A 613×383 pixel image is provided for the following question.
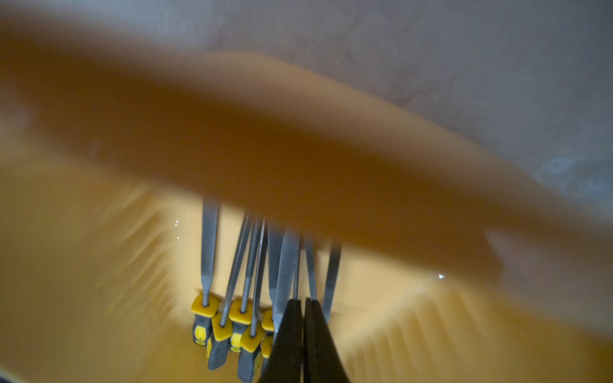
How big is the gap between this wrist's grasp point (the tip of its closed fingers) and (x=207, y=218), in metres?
0.060

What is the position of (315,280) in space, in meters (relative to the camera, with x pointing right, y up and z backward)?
(0.007, -0.046, -0.119)

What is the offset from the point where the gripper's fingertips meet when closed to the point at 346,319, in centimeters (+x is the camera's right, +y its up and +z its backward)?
(2.9, -3.3, -5.3)

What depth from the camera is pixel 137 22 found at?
0.063 meters

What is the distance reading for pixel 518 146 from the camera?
0.237 feet

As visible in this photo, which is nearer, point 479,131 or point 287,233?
point 479,131

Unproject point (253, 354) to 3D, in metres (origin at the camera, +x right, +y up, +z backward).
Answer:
(-0.034, -0.105, -0.147)

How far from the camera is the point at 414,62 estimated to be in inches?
2.43

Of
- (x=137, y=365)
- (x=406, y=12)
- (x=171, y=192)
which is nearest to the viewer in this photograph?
(x=406, y=12)

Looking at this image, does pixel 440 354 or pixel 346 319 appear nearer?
pixel 440 354

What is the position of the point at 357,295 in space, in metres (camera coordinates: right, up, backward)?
(0.033, -0.059, -0.130)

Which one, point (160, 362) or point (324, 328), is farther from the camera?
point (160, 362)

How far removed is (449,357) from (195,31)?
0.162 m

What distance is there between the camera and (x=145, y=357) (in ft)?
0.439

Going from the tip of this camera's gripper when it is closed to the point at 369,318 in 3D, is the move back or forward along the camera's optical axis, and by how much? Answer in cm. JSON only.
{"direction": "forward", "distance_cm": 4.9}

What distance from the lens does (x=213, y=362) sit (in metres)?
0.160

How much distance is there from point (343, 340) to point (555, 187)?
0.154m

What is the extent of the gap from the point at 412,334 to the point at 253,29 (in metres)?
0.156

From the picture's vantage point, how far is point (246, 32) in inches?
2.43

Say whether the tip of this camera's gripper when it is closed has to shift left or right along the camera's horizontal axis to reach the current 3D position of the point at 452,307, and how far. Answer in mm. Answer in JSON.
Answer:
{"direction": "right", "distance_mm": 74}

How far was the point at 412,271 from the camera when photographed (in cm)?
11.1

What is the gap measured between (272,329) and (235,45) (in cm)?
14.9

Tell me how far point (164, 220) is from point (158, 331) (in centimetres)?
9.0

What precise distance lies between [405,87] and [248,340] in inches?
6.33

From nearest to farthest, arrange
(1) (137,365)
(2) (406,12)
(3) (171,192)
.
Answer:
(2) (406,12) → (3) (171,192) → (1) (137,365)

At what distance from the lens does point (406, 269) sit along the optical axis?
0.111 m

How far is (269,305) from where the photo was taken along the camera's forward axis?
142 millimetres
